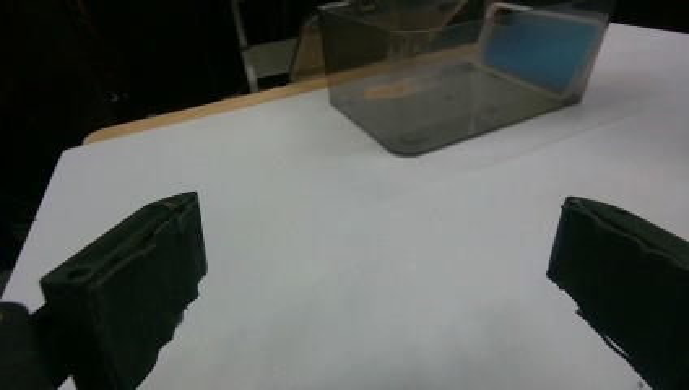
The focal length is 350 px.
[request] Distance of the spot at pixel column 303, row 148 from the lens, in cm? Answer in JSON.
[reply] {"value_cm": 32.4}
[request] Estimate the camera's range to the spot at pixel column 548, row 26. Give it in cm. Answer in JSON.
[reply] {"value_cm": 28.1}
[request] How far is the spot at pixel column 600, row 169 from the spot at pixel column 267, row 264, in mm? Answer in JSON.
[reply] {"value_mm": 251}
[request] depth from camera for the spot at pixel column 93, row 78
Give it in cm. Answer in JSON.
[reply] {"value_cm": 113.5}
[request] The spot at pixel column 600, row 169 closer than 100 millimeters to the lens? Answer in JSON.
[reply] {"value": false}
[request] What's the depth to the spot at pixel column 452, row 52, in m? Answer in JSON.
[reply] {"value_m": 0.256}
